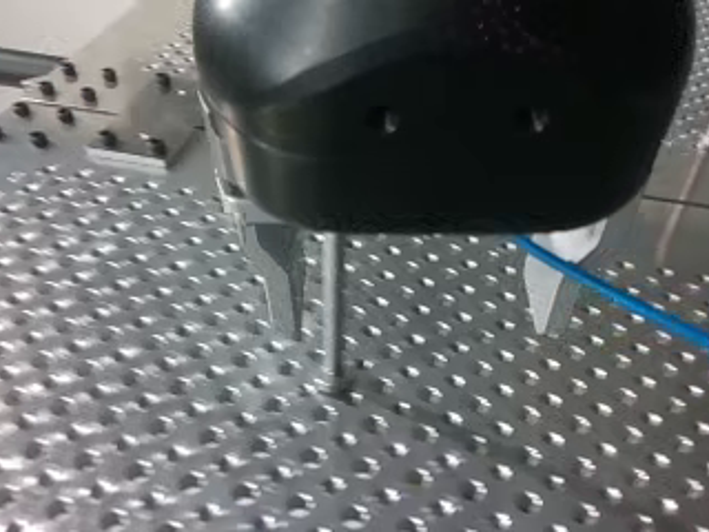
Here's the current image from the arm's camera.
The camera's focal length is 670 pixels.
Q1. What's the depth to point x=634, y=369?
A1. 11.5 inches

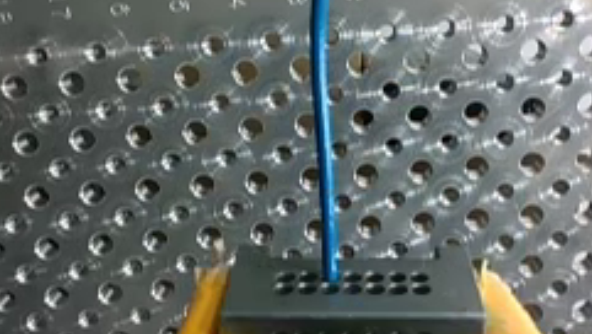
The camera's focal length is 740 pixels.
Q2. What's the depth to point x=119, y=303?
A2. 11.3 inches

